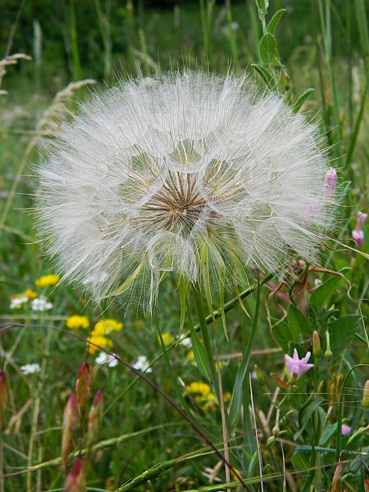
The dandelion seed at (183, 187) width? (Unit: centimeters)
10.1 centimeters
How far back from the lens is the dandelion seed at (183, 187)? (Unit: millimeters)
306 millimeters
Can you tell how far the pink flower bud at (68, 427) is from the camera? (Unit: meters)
0.234 meters
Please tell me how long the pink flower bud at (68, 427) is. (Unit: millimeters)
20 millimeters
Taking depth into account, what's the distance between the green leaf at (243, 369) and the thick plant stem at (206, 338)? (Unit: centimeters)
1.7 centimeters
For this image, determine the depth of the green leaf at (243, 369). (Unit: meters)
0.284 meters
